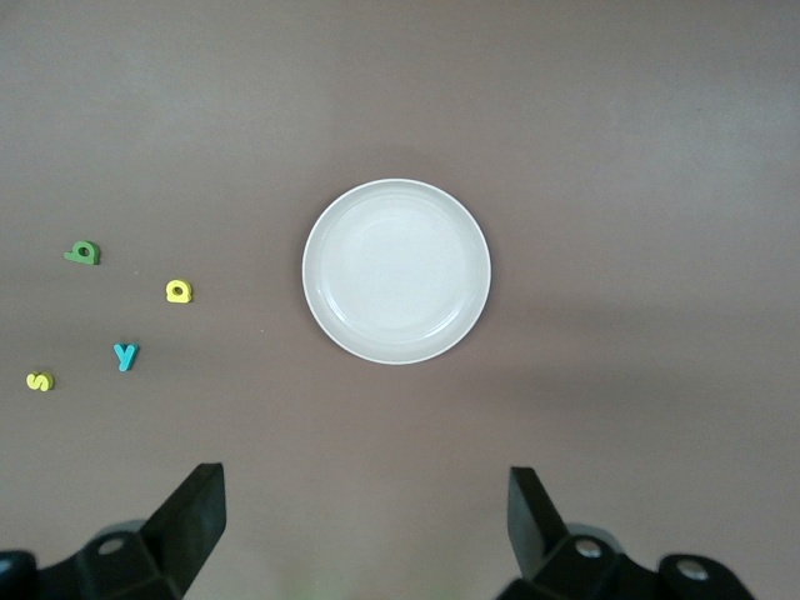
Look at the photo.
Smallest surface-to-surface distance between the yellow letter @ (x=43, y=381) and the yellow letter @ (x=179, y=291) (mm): 172
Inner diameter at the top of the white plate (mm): 187
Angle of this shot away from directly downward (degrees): 12
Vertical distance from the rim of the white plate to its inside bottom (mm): 19
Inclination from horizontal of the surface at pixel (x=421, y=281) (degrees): 1
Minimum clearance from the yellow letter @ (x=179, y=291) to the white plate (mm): 130
